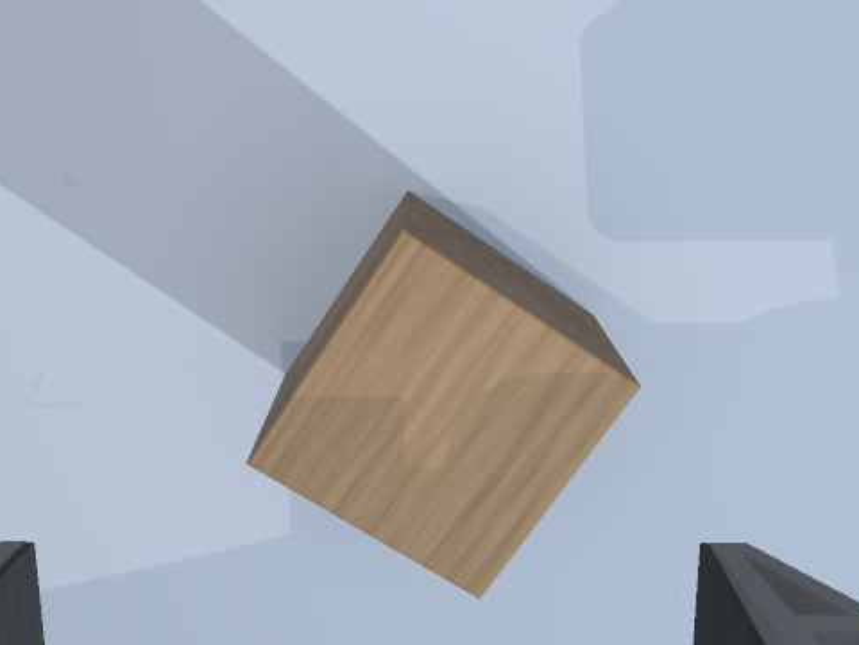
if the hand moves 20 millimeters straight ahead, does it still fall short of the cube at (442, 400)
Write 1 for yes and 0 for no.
1
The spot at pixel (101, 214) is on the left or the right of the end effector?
Left.
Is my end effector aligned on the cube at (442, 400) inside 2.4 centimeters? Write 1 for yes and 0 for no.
1
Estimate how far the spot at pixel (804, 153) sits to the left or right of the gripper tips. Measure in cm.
8 centimeters to the right.
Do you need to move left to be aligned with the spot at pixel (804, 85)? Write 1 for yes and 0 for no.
0
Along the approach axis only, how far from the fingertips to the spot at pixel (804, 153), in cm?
9 centimeters.
